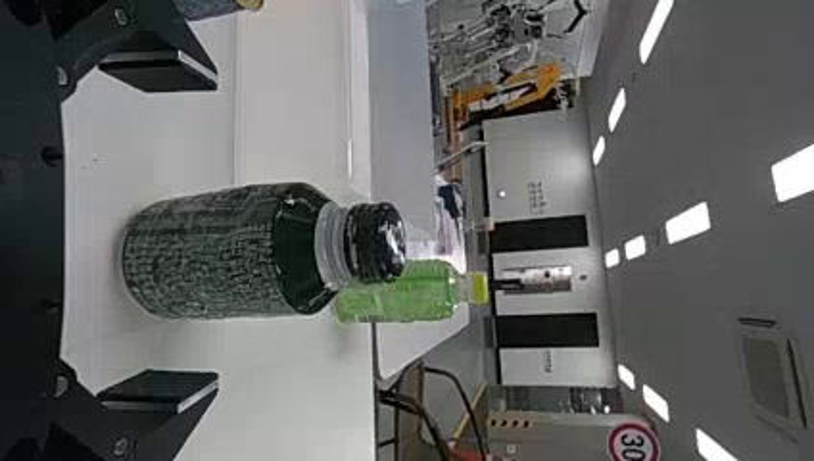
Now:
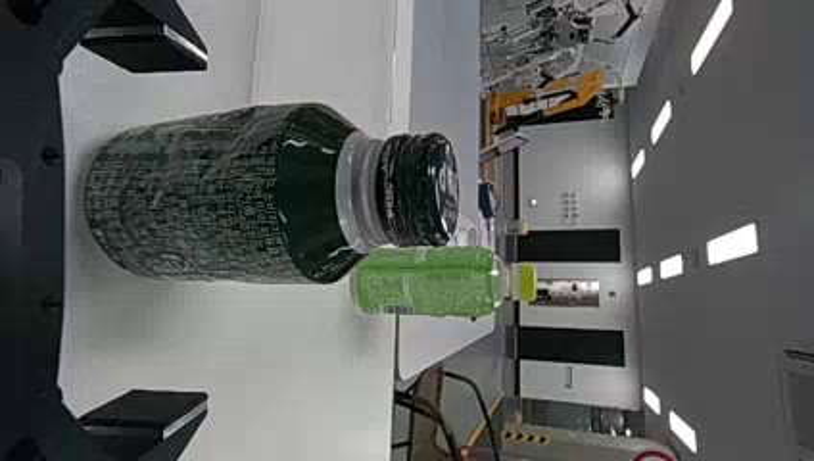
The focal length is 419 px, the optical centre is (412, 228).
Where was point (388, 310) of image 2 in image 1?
[363, 319]
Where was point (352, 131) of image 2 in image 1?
[325, 202]
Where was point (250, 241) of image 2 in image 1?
[256, 290]
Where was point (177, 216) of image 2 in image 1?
[200, 276]
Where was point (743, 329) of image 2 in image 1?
[703, 301]
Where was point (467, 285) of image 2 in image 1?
[429, 293]
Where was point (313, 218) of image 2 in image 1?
[301, 271]
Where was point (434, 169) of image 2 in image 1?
[385, 227]
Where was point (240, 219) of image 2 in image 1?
[249, 277]
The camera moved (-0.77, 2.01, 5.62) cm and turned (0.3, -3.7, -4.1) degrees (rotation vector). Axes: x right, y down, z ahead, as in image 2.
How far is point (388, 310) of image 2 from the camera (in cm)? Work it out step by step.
Match in image 1: (363, 319)
Lens distortion: small
With the camera's turn undone = (363, 319) rotated by (-0.3, 3.7, 4.1) degrees = (384, 318)
Parallax in y = 318 - 310 = 8 px, too small to triangulate
Depth: about 35.8 cm
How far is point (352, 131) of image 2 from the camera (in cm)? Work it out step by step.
Match in image 1: (325, 202)
Lens distortion: small
With the camera's turn undone = (325, 202) rotated by (-0.3, 3.7, 4.1) degrees = (355, 199)
Parallax in y = 199 - 131 = 68 px
Pixels from centre = 199 - 228 = -29 px
Depth = (focal length * move down - pixels from centre * move ahead) / parallax = (419 * 2.01 - (-29) * 5.62) / 68 = (842.19 - (-162.98)) / 68 = 1005.17 / 68 = 14.8 cm
